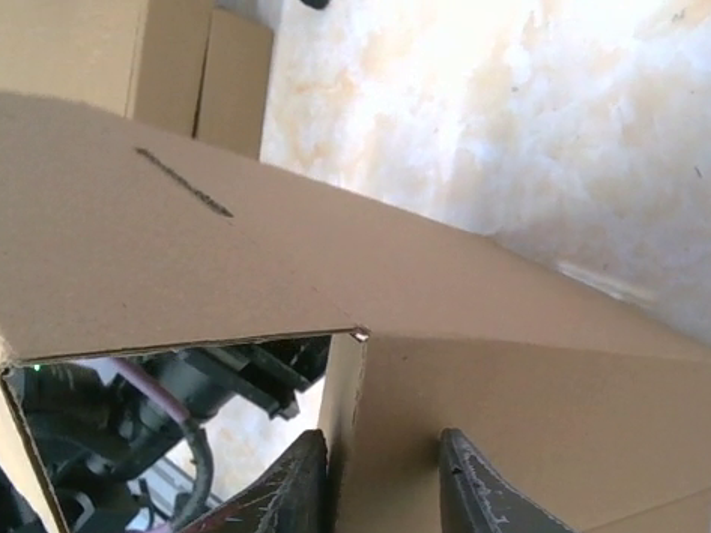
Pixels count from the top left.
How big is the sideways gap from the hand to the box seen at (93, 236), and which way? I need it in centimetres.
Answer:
6 cm to the left
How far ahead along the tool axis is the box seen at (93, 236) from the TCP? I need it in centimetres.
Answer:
3 cm
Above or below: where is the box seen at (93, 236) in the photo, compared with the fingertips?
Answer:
above
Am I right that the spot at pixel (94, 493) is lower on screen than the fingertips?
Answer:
yes
